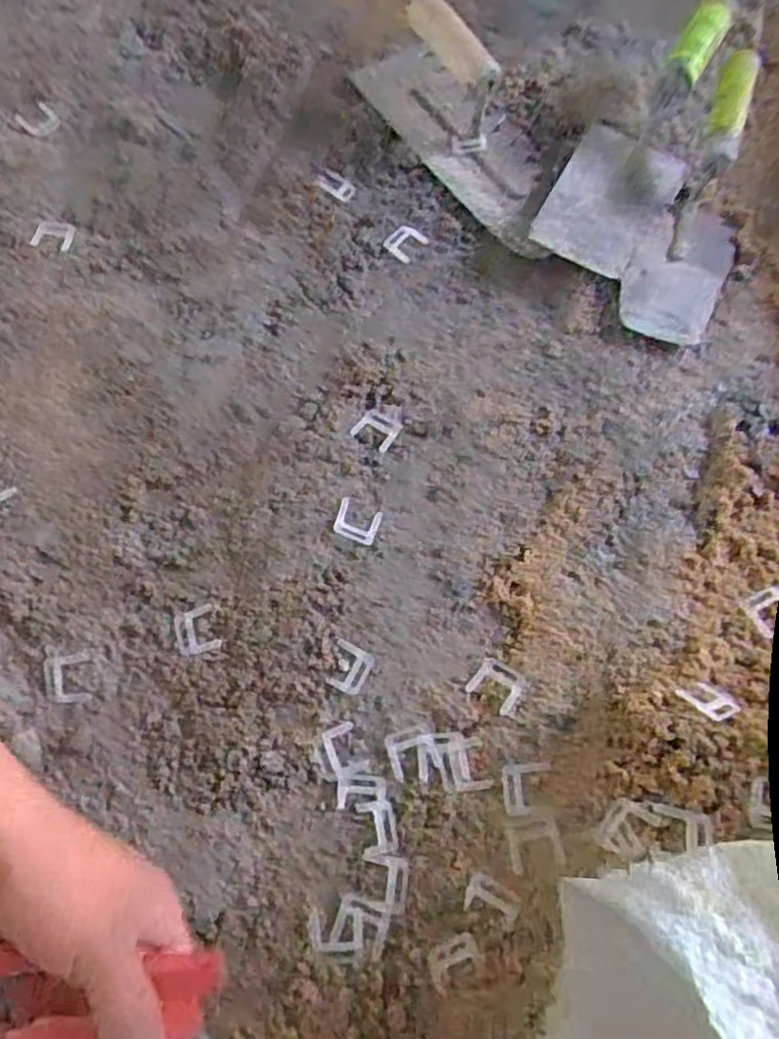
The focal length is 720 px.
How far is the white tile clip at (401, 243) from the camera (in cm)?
62.2
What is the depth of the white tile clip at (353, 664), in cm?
48.8
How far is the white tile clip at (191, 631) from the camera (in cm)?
49.5
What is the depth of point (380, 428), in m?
0.548
